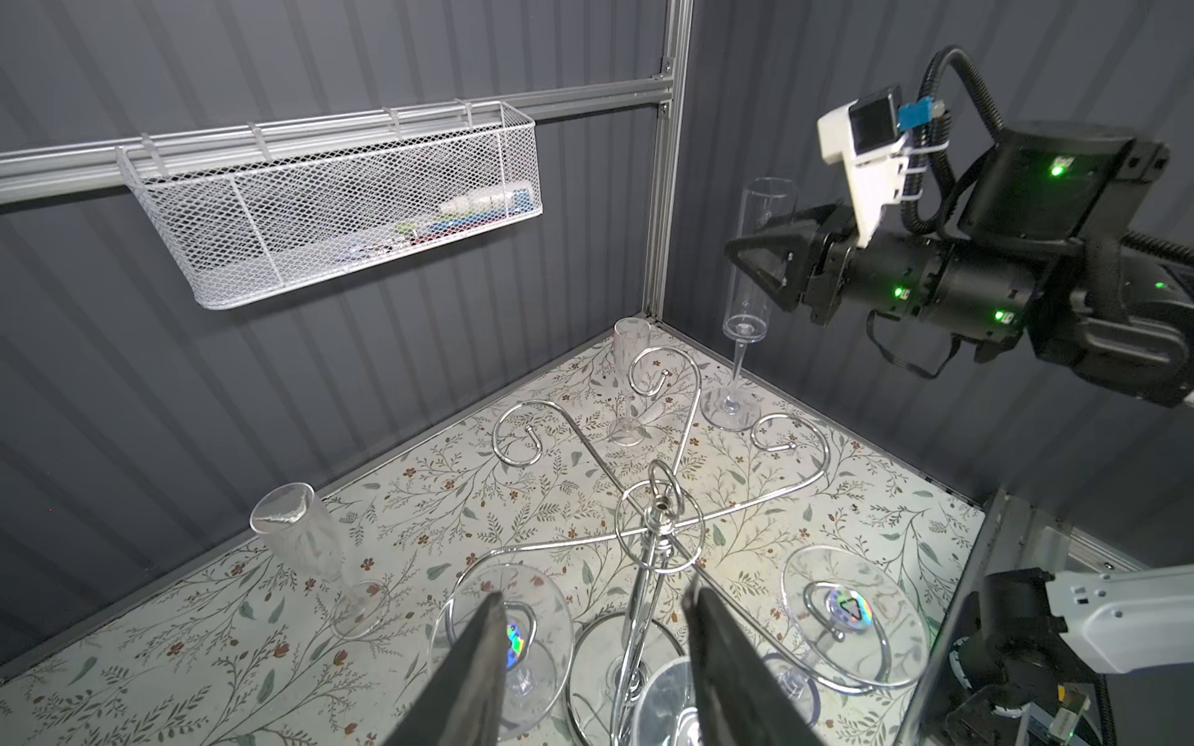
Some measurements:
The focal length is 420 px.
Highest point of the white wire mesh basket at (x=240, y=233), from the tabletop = 18 inches.
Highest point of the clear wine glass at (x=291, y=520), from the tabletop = 8 inches.
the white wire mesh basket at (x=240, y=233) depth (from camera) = 15 inches.
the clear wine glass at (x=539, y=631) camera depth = 8 inches.
